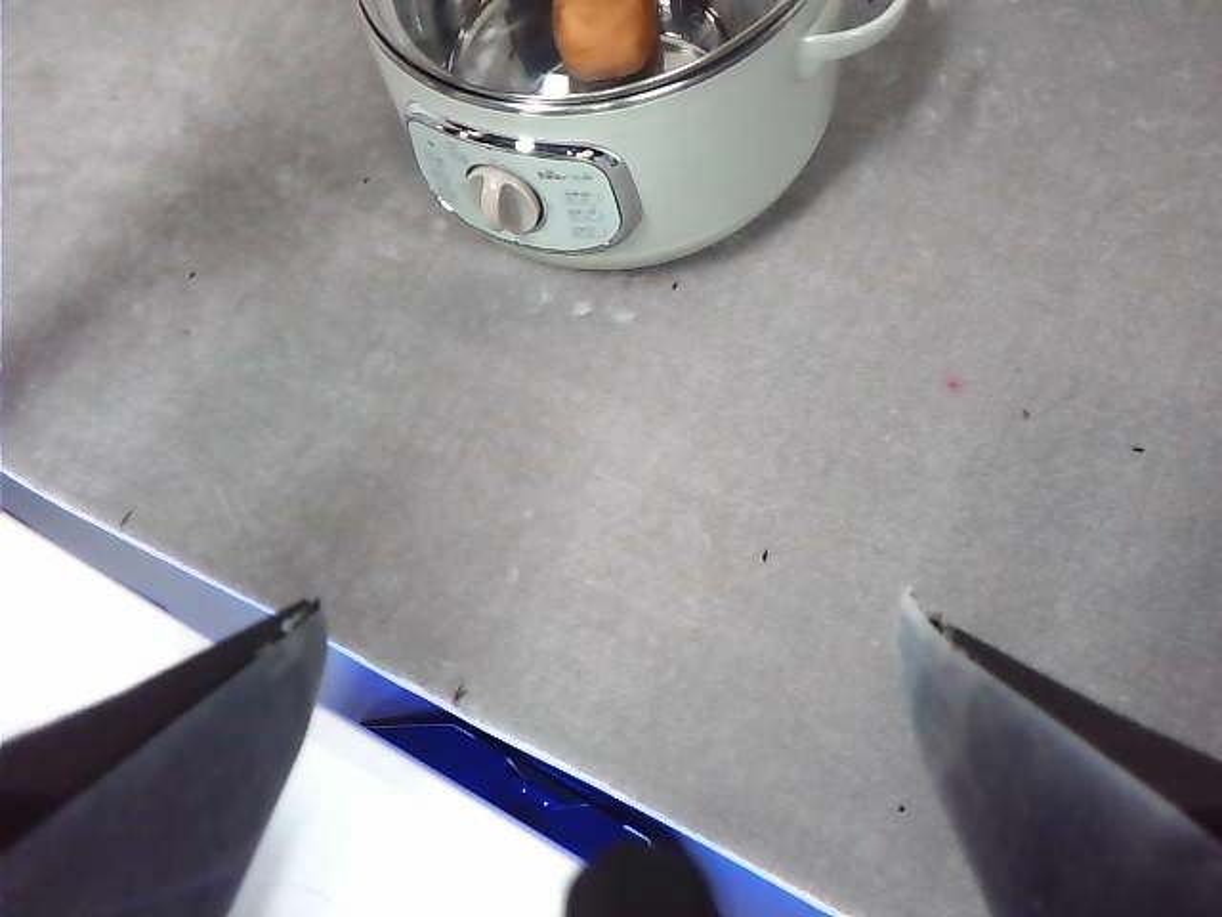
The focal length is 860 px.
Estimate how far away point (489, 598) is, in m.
0.43
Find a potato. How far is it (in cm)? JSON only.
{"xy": [602, 37], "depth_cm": 44.0}
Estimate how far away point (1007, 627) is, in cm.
39.3
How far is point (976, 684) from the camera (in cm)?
11.0
